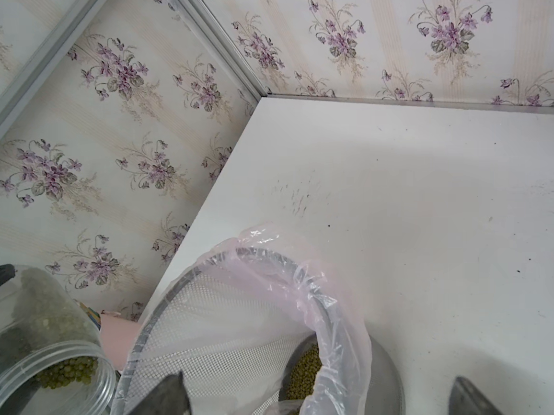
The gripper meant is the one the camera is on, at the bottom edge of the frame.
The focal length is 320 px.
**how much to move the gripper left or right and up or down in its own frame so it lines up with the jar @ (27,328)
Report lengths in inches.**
left by 7.1 in, down by 2.5 in

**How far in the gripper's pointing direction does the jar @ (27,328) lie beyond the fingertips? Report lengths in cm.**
8.6 cm

